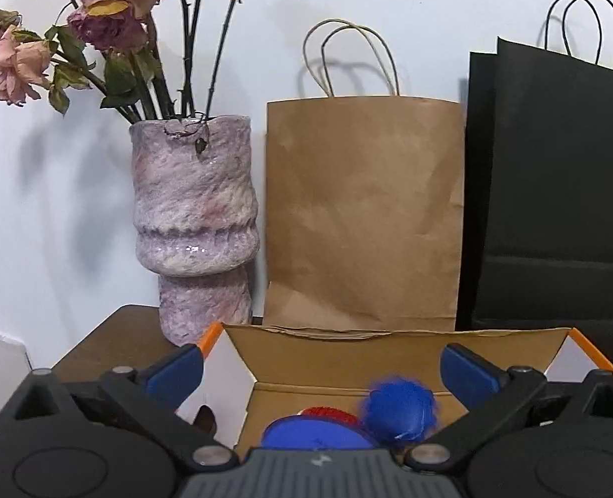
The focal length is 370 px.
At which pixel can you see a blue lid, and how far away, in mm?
(315,431), 188 mm

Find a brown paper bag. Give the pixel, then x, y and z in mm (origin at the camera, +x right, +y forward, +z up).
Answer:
(365,212), at (56, 353, 36)

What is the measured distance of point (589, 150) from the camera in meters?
0.263

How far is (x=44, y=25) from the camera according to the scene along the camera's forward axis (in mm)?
394

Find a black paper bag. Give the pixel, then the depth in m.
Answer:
(570, 212), 0.281 m

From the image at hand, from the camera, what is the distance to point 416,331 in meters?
0.293

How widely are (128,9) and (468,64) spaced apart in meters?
0.346

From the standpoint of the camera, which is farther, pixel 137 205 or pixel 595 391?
pixel 137 205

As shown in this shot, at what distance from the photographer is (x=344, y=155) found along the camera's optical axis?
353 mm

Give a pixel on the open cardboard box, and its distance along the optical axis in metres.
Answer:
[375,351], 0.301 metres

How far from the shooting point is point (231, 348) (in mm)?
302

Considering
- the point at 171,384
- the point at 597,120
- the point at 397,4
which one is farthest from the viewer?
the point at 397,4

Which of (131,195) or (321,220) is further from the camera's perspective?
(131,195)

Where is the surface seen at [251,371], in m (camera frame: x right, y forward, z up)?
(-0.049, 0.317, -0.108)

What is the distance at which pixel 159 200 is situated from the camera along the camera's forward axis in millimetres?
317

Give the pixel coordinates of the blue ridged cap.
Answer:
(398,409)

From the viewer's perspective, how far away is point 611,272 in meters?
0.285

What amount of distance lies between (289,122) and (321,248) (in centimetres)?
13.4

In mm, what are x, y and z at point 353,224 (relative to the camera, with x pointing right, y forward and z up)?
(46, 358, 24)

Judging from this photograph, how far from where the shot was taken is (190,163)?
0.308 meters

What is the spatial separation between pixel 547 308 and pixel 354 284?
0.199m

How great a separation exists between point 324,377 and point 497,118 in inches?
10.73
